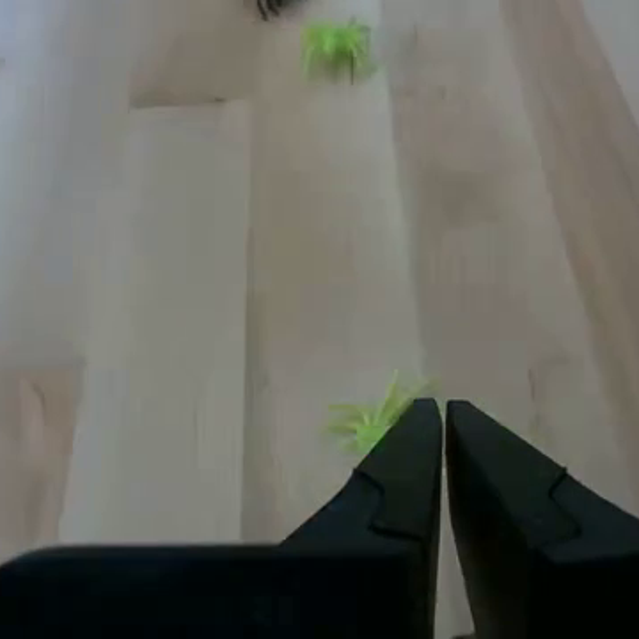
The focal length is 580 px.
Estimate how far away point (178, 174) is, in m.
0.18
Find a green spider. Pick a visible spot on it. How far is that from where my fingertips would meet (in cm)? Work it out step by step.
Where the fingertips would meet: pixel (443, 425), depth: about 11.0 cm
Green spider: pixel (336, 43), depth: about 20.4 cm
Ahead = object depth - fingertip depth = 20.4 - 11.0 = 9.4 cm
Right of the fingertips: about -2.9 cm
Down from the fingertips: about -11.9 cm
Distance = sqrt(ahead^2 + right^2 + down^2) = sqrt(9.4^2 + (-2.9)^2 + (-11.9)^2) = 15.4 cm
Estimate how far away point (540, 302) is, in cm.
15.4
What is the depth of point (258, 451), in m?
0.14
